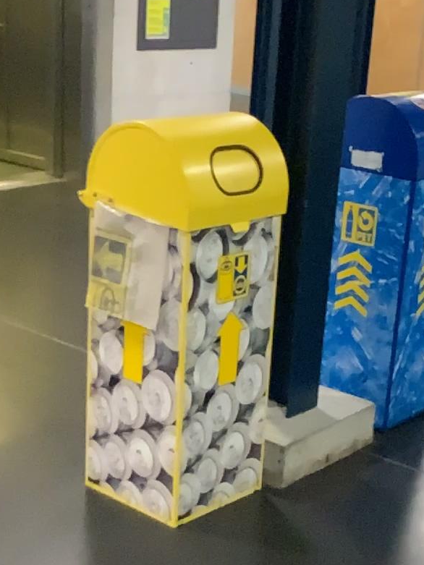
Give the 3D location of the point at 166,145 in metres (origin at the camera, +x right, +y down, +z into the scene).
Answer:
(-0.11, -0.34, 2.96)

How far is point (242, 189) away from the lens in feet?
9.72

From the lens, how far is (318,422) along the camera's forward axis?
145 inches

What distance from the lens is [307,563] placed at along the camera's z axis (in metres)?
2.94

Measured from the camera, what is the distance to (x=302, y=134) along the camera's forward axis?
340cm

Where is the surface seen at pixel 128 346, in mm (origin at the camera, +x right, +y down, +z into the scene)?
(-220, 169, 3067)

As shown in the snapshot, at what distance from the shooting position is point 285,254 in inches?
135

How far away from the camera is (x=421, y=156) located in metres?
3.66

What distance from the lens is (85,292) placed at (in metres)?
3.20

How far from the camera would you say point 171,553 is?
2.97 metres

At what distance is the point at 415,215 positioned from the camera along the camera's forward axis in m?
3.69
